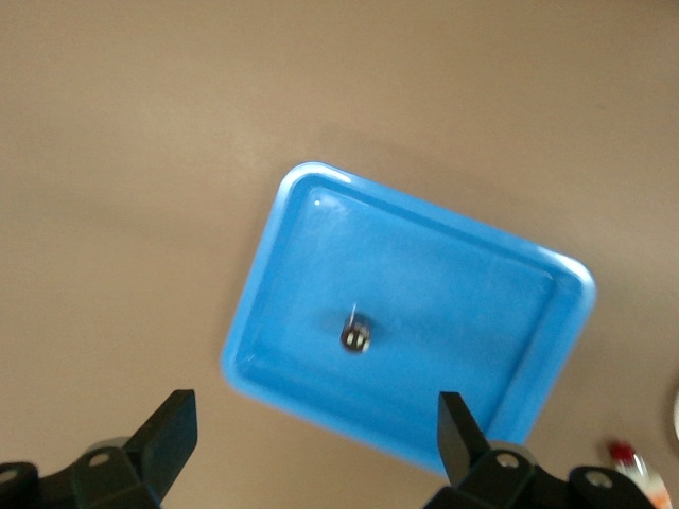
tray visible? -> Yes.
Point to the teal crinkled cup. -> I can't tell, because I don't see any teal crinkled cup.
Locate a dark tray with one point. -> The camera can't see the dark tray from here.
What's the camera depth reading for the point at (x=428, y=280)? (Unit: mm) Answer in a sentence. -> That's 445 millimeters.
